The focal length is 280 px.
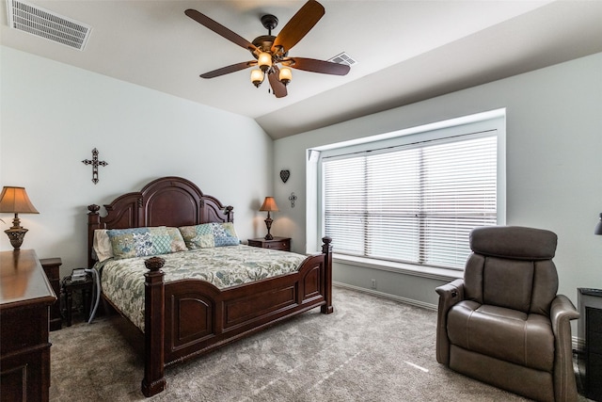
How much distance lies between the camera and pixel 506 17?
2.39 m

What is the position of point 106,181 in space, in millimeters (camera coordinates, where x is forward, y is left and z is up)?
(3676, 2563, 261)

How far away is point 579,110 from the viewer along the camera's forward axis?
8.37 ft

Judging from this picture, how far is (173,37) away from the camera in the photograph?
274cm

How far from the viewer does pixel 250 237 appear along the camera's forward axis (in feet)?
17.4

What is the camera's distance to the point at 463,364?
2141 millimetres

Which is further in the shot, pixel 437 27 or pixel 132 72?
pixel 132 72

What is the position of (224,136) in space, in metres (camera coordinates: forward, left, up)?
(4.91, 1.35, 1.13)

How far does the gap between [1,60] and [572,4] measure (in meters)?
5.41

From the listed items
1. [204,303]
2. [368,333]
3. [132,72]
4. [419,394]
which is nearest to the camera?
[419,394]

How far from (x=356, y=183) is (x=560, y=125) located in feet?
8.69

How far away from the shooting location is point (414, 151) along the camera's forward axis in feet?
13.3

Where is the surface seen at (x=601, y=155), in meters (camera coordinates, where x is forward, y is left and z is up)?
(2.45, -2.64, 0.40)

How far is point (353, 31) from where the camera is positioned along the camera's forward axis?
261 centimetres

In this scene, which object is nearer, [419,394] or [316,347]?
[419,394]

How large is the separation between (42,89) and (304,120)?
346 centimetres

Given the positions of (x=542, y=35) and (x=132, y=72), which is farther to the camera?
(x=132, y=72)

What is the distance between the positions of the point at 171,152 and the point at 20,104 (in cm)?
167

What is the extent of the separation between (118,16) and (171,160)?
211 cm

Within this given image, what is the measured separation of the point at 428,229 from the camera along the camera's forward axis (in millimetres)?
3916

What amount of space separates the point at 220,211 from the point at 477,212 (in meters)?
3.82

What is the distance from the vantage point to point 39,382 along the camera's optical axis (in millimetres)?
1074

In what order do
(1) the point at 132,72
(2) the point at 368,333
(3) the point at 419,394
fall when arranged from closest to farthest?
(3) the point at 419,394 → (2) the point at 368,333 → (1) the point at 132,72
